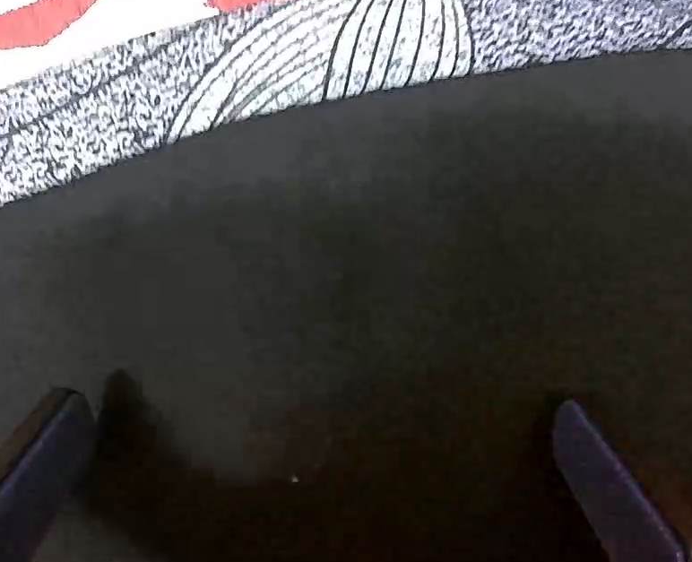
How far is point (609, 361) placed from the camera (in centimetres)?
12.1

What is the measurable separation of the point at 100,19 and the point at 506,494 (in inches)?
7.13

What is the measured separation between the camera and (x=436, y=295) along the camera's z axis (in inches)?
4.82

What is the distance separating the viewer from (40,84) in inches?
4.70

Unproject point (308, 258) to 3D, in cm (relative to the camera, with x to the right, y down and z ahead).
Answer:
(-0.8, -0.5, 12.3)

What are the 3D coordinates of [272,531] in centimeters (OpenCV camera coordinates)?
(-1.6, 5.8, 11.6)

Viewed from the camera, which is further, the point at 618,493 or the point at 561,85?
the point at 561,85

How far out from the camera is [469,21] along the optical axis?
123 mm

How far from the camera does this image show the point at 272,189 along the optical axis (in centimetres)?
12.4

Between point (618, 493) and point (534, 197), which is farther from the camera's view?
point (534, 197)

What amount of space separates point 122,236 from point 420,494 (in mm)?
92

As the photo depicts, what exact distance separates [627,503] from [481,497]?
0.04 m

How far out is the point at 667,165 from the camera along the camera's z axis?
0.13 meters

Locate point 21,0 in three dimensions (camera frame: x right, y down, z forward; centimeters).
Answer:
(-11.7, -9.9, 15.5)

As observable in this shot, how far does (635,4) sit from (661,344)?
96 millimetres

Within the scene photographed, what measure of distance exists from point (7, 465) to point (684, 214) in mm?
165

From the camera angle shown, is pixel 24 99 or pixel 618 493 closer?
pixel 618 493

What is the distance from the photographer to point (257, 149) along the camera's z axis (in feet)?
0.41

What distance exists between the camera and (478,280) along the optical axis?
12.3 cm

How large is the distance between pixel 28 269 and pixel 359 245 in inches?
3.30

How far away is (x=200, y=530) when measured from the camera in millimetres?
116
